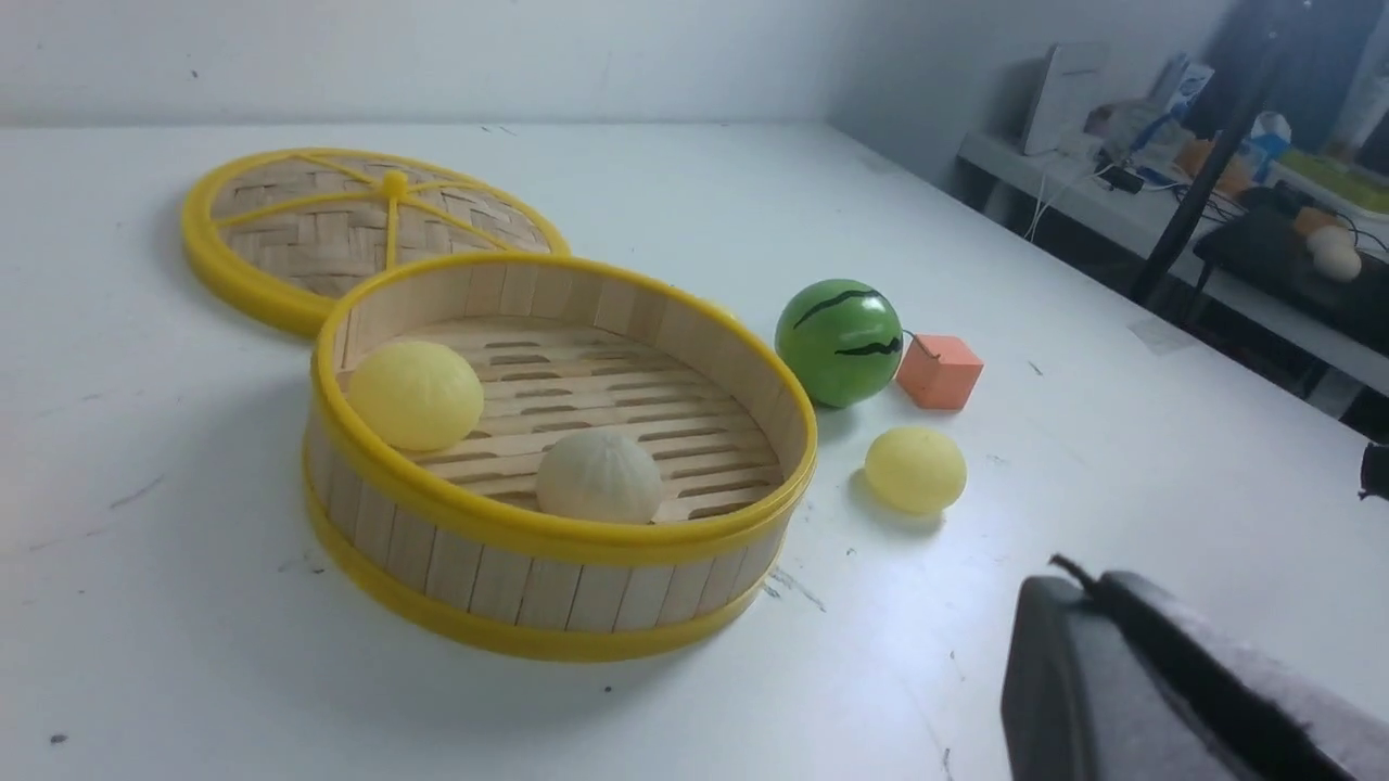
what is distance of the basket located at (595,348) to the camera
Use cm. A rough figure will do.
About 51cm.
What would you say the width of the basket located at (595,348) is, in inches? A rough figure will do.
Probably around 8in.
